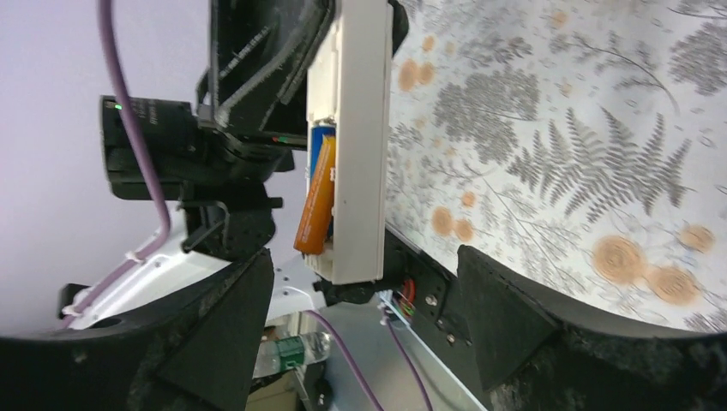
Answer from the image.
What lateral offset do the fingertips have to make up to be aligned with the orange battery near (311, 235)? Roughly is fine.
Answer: Left 2 cm.
